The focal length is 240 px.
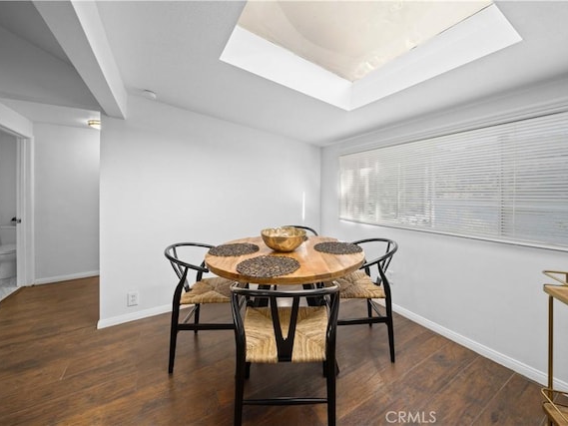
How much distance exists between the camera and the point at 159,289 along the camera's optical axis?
8.45 feet

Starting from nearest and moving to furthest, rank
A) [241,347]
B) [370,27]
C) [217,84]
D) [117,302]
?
[241,347]
[370,27]
[217,84]
[117,302]

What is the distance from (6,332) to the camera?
2207mm

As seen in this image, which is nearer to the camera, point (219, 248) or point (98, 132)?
point (219, 248)

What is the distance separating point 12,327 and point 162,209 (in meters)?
1.60

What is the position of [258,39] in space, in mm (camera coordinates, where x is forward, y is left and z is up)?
(1711, 177, 1226)

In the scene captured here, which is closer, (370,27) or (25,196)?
(370,27)

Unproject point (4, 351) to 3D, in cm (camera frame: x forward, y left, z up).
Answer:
(195, 211, -105)

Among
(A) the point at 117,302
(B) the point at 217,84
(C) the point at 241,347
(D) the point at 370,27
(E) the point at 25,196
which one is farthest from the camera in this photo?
(E) the point at 25,196

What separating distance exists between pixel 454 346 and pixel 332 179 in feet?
7.60

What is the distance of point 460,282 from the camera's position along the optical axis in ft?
6.33

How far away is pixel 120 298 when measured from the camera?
2.39 m

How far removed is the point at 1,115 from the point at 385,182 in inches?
161

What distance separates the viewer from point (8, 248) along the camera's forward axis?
136 inches

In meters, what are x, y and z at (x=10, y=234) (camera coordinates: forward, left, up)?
(3.83, 4.06, -0.33)

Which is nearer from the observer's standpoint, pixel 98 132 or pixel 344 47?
pixel 344 47

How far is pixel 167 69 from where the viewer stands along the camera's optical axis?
1877 mm

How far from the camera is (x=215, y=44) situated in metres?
1.54

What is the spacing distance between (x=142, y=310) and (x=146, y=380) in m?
0.98

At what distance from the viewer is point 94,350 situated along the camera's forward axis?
1973 millimetres

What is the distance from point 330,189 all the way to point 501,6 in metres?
2.54

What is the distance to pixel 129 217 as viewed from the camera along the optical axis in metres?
2.42

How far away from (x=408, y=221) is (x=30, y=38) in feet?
11.9
